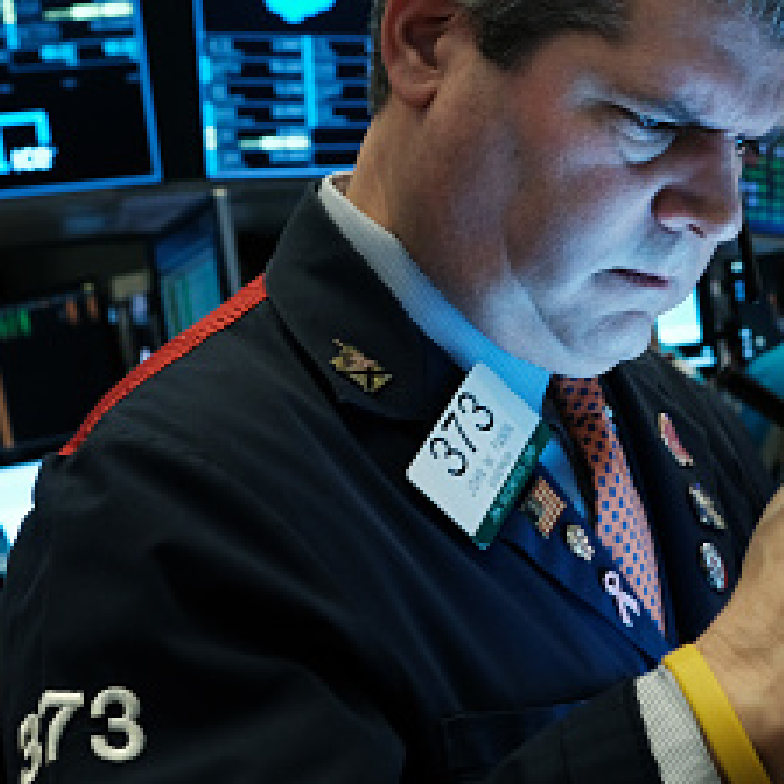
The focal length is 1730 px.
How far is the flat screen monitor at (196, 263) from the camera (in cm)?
425.0
